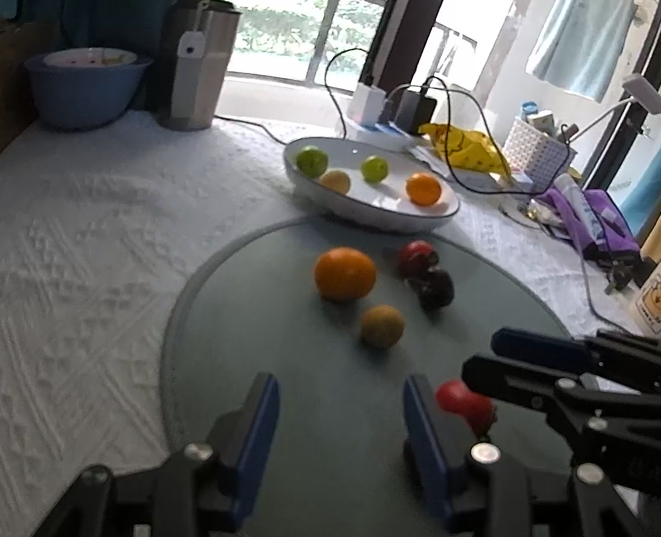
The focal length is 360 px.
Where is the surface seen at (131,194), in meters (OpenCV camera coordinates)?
(-0.160, -0.062, 0.255)

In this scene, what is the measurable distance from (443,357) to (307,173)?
0.210 meters

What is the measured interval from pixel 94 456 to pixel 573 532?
165mm

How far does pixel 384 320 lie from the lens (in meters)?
0.193

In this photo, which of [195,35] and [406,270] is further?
[195,35]

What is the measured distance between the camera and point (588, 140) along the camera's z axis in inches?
53.94

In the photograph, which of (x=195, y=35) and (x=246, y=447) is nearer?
(x=246, y=447)

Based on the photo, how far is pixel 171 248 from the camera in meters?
0.222

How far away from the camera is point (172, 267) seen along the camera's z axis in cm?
21.0

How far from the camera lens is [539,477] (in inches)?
2.61

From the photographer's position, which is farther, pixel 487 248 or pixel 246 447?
pixel 487 248

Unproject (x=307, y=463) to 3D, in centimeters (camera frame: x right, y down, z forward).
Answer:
(-1.0, 8.4, 14.0)

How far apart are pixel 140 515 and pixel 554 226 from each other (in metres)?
0.562

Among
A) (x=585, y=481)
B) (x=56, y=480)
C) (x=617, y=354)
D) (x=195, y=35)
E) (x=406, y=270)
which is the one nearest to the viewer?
(x=585, y=481)

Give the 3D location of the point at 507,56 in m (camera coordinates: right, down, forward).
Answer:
(1.113, -1.384, 1.818)

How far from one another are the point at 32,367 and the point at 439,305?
9.76 inches

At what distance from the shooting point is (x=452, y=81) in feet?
6.727

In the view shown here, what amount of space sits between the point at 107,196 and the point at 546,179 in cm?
61.9

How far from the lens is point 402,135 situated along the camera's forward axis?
0.507 metres

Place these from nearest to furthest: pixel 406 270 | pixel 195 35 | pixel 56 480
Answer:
pixel 56 480 → pixel 406 270 → pixel 195 35

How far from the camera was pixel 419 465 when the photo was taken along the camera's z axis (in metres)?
0.086

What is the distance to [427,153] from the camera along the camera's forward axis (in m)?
0.491

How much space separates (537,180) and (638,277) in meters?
0.240
